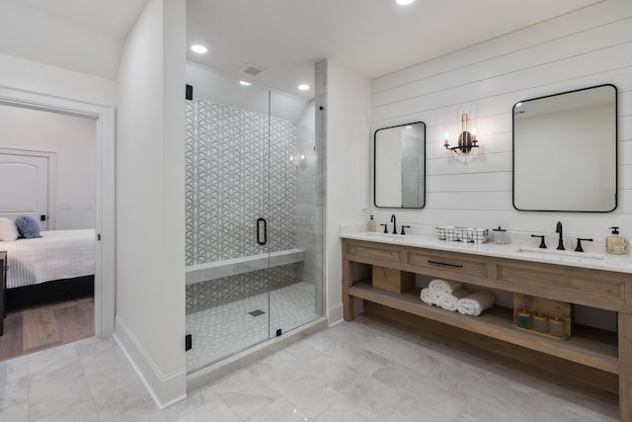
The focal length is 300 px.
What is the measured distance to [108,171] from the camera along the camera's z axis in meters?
2.76

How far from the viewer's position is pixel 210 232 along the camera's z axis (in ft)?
9.46

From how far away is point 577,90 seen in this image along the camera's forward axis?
7.25ft

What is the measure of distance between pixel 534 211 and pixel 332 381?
6.75ft

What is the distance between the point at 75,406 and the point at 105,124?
226 centimetres

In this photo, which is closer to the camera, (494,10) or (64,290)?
(494,10)

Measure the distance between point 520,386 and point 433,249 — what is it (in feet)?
3.53

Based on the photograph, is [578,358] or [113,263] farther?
[113,263]

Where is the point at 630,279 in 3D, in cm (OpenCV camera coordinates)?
(171, 37, 161)

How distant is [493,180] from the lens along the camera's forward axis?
2596mm

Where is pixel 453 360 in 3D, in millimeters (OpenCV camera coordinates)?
(1106, 1197, 2385)

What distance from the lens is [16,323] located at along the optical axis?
3059mm

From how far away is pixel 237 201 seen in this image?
295cm

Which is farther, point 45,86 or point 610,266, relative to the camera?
point 45,86

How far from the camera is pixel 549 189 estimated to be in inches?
91.6

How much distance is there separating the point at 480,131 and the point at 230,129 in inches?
92.7

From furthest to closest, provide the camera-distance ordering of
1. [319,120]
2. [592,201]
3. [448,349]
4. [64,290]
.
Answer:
[64,290] → [319,120] → [448,349] → [592,201]

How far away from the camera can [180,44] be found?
1886mm

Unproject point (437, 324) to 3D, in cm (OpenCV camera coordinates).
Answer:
(115, 107, 281)

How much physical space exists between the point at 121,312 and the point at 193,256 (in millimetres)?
776

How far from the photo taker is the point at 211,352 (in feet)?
7.67

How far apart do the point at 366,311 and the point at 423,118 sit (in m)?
2.17

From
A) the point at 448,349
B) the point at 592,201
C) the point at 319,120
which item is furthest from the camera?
the point at 319,120
